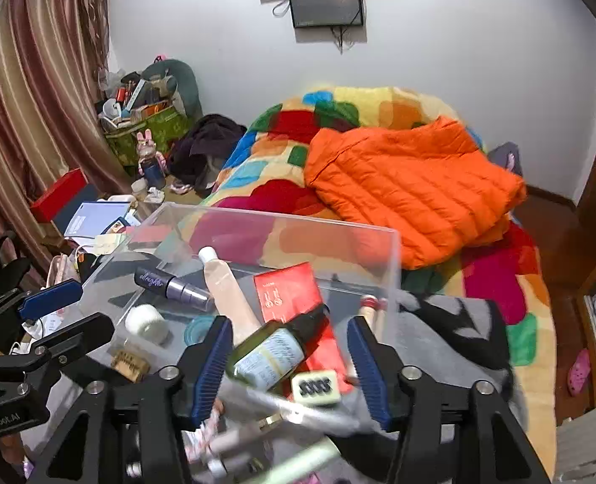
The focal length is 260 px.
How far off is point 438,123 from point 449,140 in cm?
5.3

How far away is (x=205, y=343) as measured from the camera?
9.0cm

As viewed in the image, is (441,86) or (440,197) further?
(441,86)

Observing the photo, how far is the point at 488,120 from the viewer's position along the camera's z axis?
122.1cm

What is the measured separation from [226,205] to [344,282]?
12.98 inches

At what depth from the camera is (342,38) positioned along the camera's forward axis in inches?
46.12

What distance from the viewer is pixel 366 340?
95mm

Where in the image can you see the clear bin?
(394, 249)

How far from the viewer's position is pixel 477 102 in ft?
3.854

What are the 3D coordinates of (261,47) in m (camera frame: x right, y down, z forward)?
(-0.210, -1.239, 1.298)

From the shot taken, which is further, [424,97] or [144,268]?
[424,97]

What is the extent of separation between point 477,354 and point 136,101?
2042mm

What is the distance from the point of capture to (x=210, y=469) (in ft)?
0.399

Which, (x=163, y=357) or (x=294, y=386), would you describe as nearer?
(x=163, y=357)

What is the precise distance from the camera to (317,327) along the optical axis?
0.648ft

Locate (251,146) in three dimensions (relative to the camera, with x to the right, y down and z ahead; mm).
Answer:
(-140, -292, 749)

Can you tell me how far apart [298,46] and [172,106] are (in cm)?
92.1

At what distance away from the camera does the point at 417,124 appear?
68.6cm
